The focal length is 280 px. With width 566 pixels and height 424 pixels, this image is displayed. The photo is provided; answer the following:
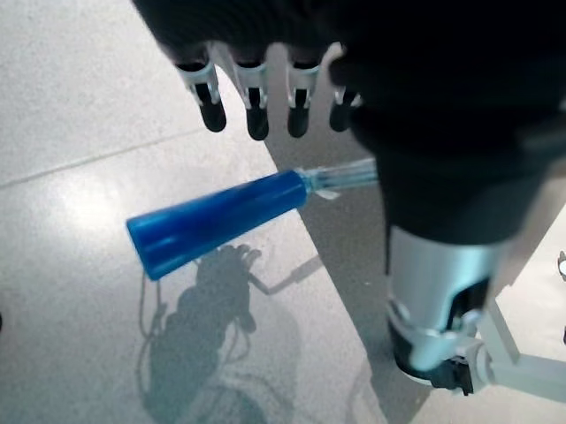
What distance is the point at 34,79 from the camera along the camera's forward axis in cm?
36.6

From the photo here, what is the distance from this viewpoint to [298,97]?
165 mm

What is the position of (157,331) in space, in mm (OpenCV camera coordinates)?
(-179, 144, 383)

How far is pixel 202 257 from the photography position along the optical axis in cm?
42.7

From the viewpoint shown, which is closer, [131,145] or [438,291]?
[438,291]

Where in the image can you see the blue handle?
[220,220]

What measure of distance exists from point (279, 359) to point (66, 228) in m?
0.356

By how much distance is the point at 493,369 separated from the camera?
0.419 meters

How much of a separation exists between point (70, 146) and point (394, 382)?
66.3 centimetres

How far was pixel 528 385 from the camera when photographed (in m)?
0.379

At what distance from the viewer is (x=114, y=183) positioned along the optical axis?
1.281 feet

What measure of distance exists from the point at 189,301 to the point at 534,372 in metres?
0.488

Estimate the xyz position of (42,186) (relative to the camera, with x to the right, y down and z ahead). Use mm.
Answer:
(-310, -51, 352)

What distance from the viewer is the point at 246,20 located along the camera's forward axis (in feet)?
0.224

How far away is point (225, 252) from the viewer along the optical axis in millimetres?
444

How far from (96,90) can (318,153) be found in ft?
1.240

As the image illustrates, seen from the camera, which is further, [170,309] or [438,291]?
[170,309]

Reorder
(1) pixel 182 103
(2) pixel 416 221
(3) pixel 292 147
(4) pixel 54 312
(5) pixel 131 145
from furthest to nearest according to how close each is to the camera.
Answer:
(3) pixel 292 147 > (1) pixel 182 103 > (5) pixel 131 145 > (4) pixel 54 312 > (2) pixel 416 221
